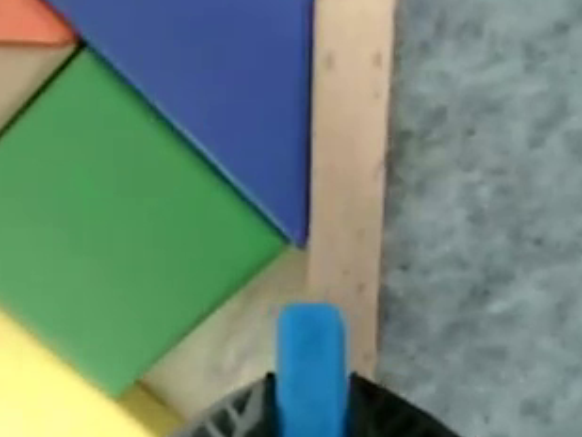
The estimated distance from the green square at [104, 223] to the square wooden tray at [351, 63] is 0.038 metres.
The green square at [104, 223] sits 0.114 metres from the camera.
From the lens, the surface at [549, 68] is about 0.111 metres away.
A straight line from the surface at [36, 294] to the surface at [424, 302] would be 0.054 metres long.
